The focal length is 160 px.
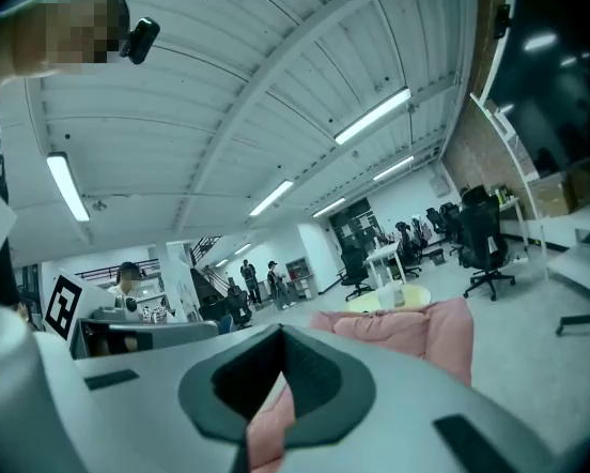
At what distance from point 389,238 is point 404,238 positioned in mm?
502

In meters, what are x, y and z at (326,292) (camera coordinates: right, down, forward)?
(0.852, 1.492, 4.125)

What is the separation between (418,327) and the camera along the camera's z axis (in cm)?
37.9

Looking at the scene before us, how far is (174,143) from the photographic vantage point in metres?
1.422

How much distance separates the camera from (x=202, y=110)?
4.111ft

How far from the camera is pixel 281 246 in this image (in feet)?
14.789

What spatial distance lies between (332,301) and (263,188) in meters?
2.808

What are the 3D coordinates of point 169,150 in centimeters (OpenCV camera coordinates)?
(-142.3, -101.9, 145.1)

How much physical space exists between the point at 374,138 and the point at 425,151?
210.2 cm

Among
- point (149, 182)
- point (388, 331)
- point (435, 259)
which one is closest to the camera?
point (388, 331)

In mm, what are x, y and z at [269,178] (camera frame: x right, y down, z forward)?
(-467, -1107, 2958)

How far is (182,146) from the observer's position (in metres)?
1.503

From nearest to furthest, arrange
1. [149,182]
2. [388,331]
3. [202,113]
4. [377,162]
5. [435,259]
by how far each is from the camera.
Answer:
[388,331] < [202,113] < [149,182] < [435,259] < [377,162]

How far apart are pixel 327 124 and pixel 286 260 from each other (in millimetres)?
3325

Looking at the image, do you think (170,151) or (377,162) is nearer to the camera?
(170,151)

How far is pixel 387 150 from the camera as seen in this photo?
3.433 metres

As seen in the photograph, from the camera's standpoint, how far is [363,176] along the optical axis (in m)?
4.211

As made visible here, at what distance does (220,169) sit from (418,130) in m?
4.187

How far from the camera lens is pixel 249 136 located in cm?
186.4

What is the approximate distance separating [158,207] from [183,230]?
983 millimetres

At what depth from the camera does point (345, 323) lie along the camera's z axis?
0.579 m

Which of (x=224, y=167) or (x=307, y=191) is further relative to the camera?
(x=307, y=191)

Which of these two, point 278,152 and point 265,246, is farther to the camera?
point 265,246
